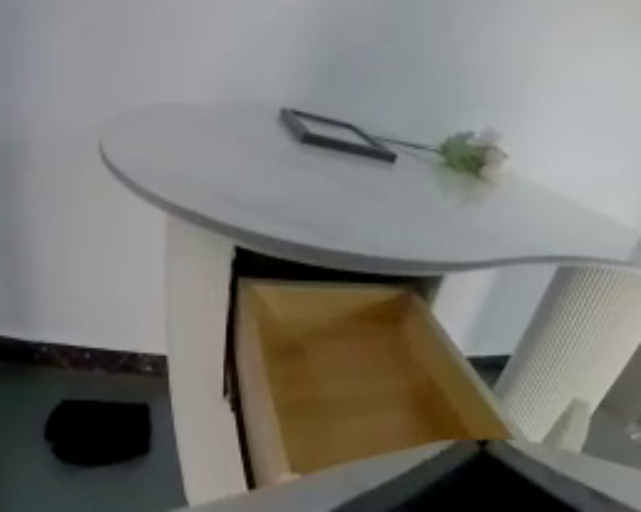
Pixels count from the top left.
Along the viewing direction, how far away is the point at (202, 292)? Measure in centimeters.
Roughly 43.6cm
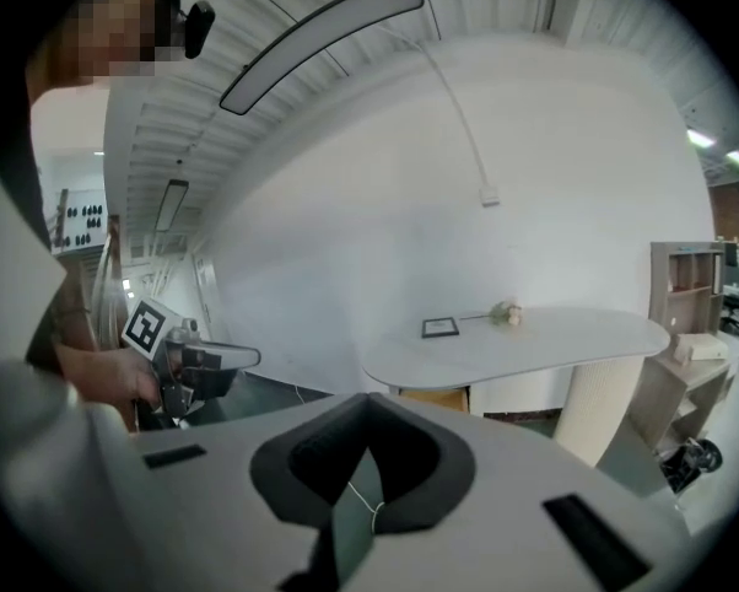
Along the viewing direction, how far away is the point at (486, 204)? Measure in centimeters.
Roughly 77.5cm
